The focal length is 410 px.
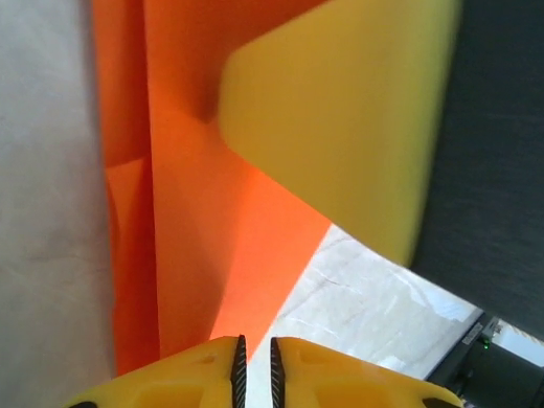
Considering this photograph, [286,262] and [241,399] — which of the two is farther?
[286,262]

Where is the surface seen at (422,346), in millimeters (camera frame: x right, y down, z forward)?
(103, 98, 287)

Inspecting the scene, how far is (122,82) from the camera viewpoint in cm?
6.3

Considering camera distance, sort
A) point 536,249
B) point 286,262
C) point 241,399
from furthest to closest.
point 286,262 > point 241,399 > point 536,249

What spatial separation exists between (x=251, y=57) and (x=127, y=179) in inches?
1.16

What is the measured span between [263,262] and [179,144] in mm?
44

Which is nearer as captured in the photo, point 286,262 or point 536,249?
point 536,249

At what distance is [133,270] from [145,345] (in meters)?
0.020

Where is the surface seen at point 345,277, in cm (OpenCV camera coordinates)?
(2.7, 2.7, 15.3)

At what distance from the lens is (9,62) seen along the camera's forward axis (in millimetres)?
51

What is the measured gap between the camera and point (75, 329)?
7.3 cm

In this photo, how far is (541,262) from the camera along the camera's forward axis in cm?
4.4

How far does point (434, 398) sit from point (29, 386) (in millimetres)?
68

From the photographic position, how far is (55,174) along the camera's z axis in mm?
61

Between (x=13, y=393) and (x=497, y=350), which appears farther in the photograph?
(x=497, y=350)

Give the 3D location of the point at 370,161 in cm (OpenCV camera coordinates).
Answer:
(1.1, -0.5, 4.8)

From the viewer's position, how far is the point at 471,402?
0.390 metres

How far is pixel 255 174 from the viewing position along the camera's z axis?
92mm

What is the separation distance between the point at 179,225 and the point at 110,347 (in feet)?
0.093

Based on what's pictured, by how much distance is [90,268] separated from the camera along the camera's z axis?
71mm

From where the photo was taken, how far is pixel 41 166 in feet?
0.193

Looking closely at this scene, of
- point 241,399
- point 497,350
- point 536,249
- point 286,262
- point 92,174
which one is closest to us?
point 536,249
